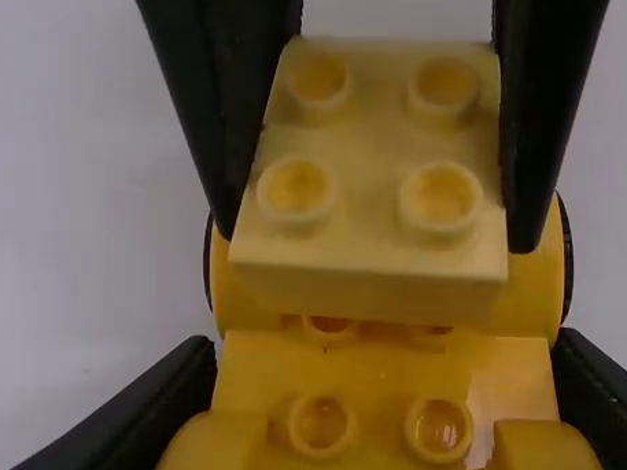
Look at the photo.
gripper-frame in-plane gripper move to the light yellow block located at (325, 243) (m; count right and up as positive) ... (-0.007, 0.035)
depth at the light yellow block located at (325, 243) (m) ... 0.066
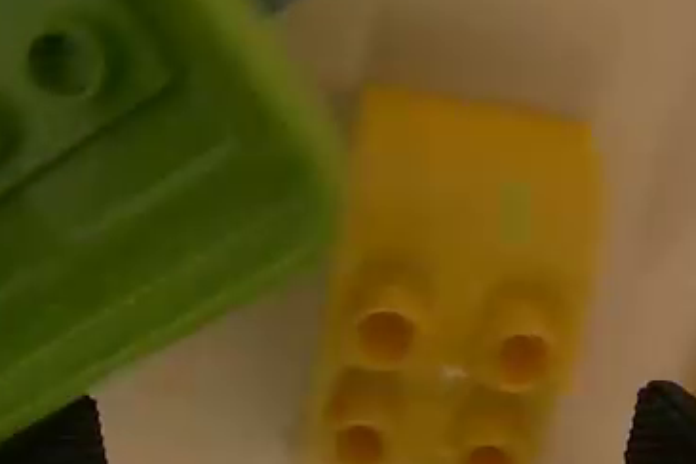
gripper-frame in-plane gripper move to the small yellow block located at (472, 219) (m; use signs: + is right and up) ... (0.013, 0.025)
depth at the small yellow block located at (472, 219) (m) ... 0.094
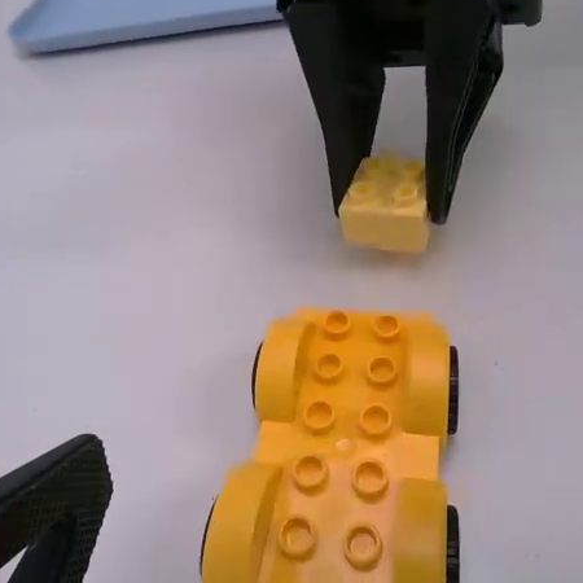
gripper-frame in-plane gripper move to the light yellow block located at (382, 213) (m; use signs: + is right and up) ... (0.012, 0.012)
depth at the light yellow block located at (382, 213) (m) ... 0.186
